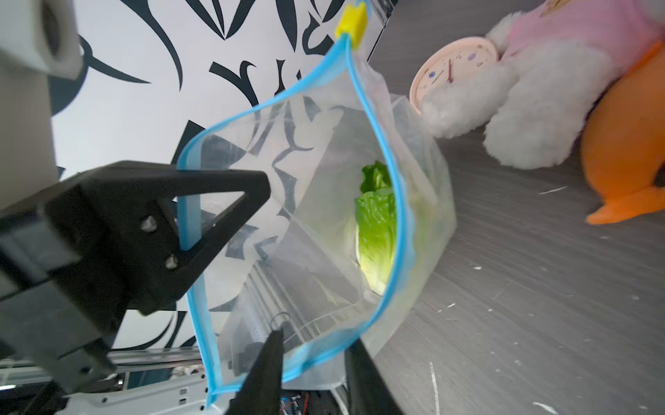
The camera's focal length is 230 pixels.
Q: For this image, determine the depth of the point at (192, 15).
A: Roughly 41.6 cm from the viewpoint.
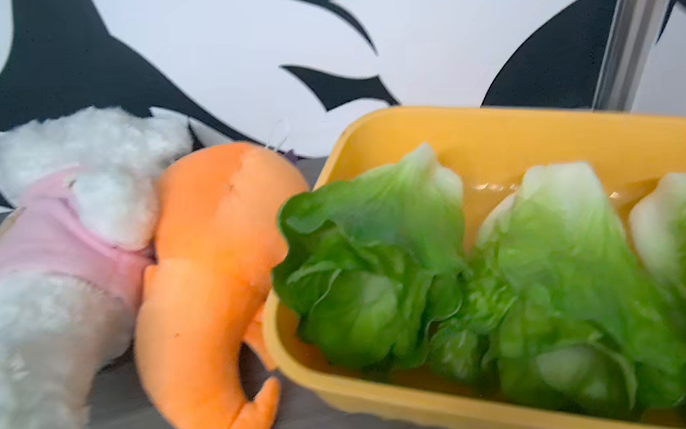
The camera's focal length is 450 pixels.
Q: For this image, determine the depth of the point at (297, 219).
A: Roughly 26.2 cm from the viewpoint.
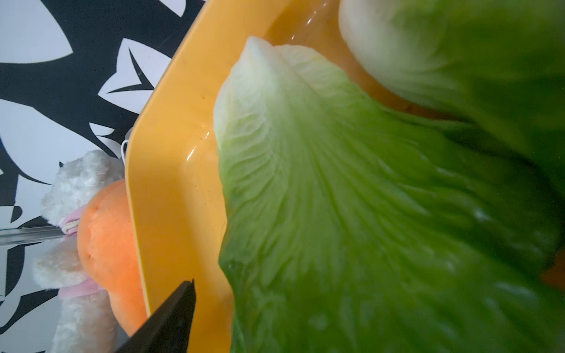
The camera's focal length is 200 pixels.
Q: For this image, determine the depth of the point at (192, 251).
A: Roughly 21.7 cm from the viewpoint.
